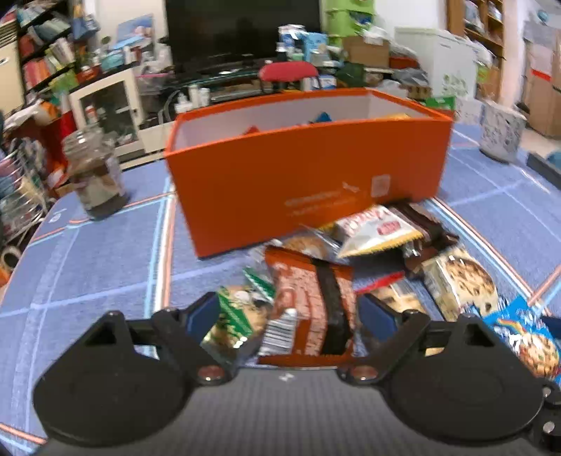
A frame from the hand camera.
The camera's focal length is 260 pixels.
Does the camera see the point at 298,297 at a greater distance than the point at 128,123? (Y/N)
N
Does the camera see the point at 345,179 at a greater distance than the point at 220,126? (Y/N)
N
Does the camera see the point at 195,228 at a greater distance than the point at 344,92? (Y/N)
N
So how far away from us is the point at 385,126 in this picture?
8.1 inches
